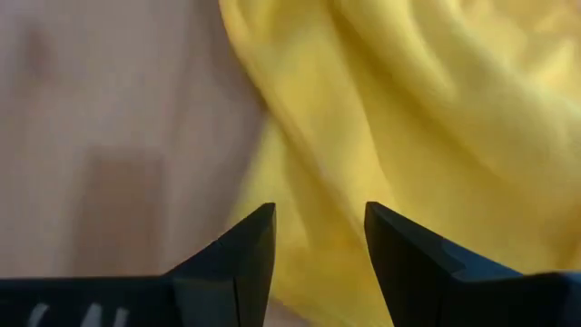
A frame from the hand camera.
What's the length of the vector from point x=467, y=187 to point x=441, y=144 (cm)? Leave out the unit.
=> 2.5
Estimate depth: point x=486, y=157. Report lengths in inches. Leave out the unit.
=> 5.9
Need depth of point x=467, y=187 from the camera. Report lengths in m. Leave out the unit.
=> 0.148
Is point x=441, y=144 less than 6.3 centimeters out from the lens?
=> No
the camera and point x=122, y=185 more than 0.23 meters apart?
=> No
